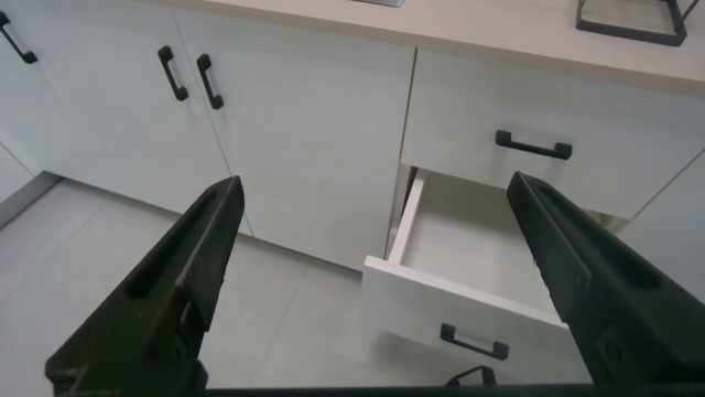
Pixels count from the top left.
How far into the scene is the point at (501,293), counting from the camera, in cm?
67.4 cm.
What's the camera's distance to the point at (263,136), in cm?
70.3 cm.
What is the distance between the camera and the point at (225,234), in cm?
11.1 cm.
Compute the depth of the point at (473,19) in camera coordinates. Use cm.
47.8 cm.
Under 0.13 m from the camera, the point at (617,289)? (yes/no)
Yes.
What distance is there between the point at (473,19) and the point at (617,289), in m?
0.486 m.
